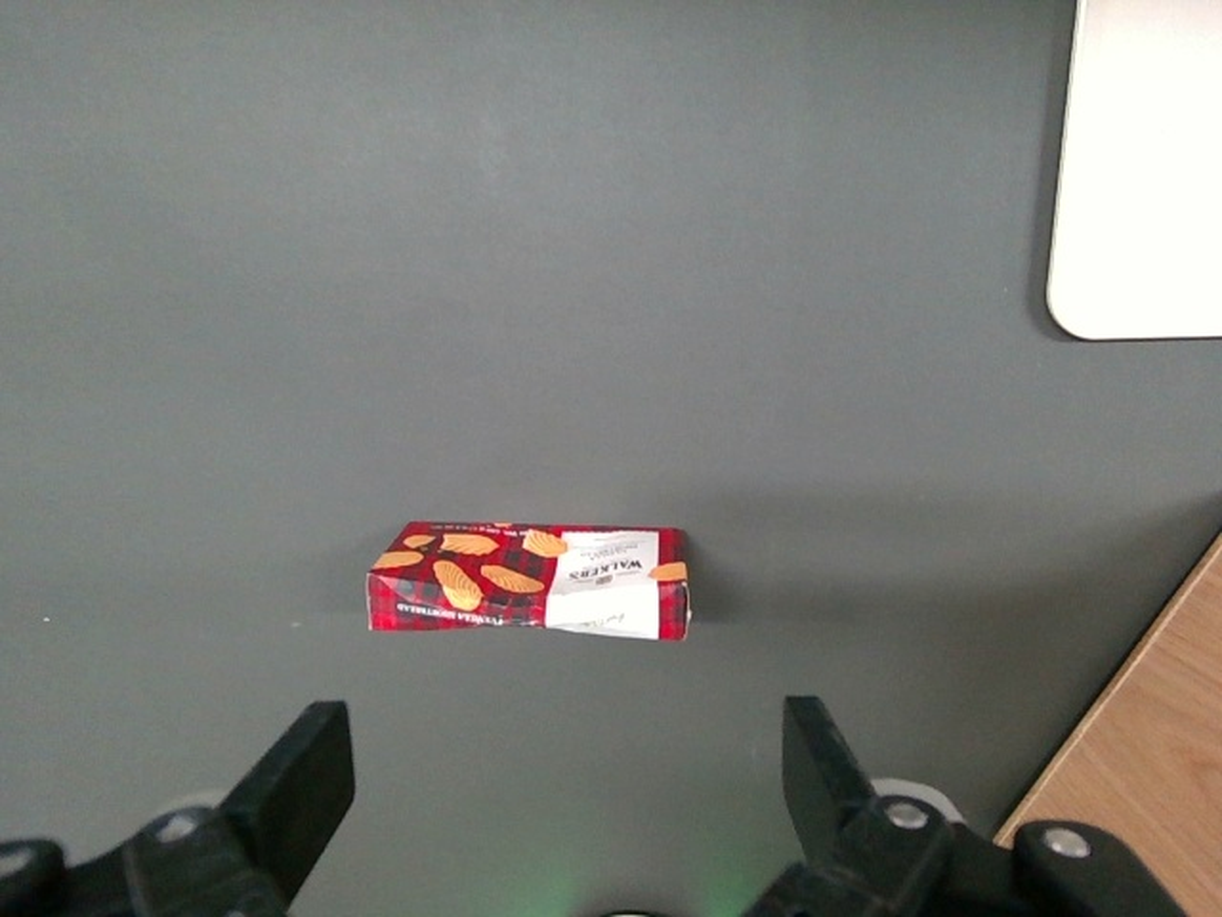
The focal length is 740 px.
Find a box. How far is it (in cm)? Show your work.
Location: (608, 581)
Edge pixels: (367, 575), (686, 584)
Apparent size = sqrt((686 - 367)^2 + (584 - 575)^2) = 319 px
Physical size: about 20.9 cm
Depth = focal length * physical size / apparent size = 740 * 20.9 / 319 = 48.5 cm
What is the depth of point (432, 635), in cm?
60.3
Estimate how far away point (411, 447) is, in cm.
56.7
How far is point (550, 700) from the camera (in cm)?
61.2
